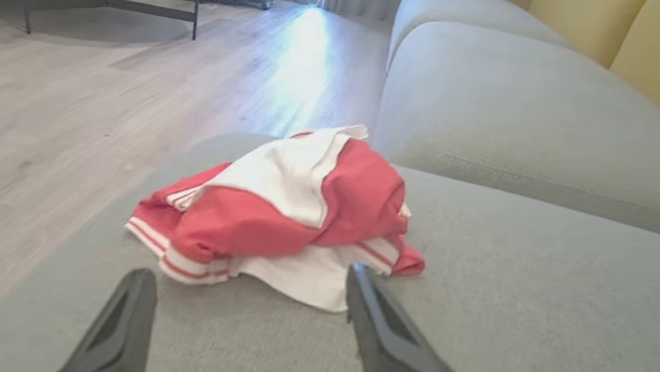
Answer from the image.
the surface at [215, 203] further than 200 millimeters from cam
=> yes
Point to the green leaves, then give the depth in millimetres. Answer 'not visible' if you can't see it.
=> not visible
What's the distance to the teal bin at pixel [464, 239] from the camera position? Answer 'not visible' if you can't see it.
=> not visible
